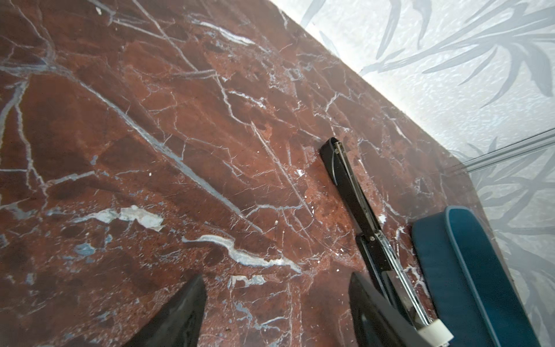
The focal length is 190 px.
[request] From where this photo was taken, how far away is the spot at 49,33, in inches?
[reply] 6.9 in
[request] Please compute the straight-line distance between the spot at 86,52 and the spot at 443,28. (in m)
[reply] 0.661 m
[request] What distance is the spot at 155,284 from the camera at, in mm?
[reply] 147 mm
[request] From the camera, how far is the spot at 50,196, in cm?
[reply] 13.6 cm
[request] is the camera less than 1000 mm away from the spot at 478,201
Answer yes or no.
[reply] Yes
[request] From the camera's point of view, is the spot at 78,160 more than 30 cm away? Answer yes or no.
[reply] No
